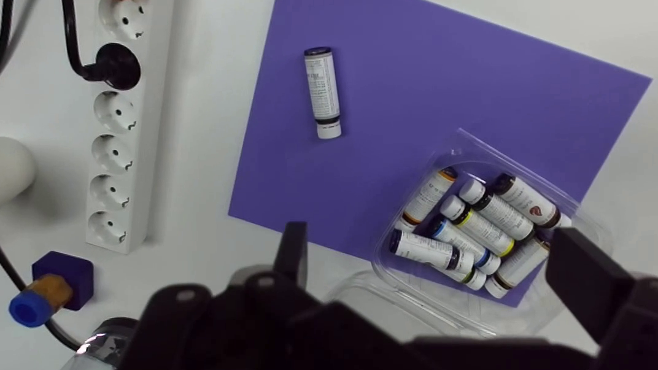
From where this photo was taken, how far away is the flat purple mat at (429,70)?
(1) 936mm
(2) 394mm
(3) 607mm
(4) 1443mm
(2)
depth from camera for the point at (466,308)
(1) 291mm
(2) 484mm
(2)
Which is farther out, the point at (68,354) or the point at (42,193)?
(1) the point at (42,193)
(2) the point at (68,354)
(2)
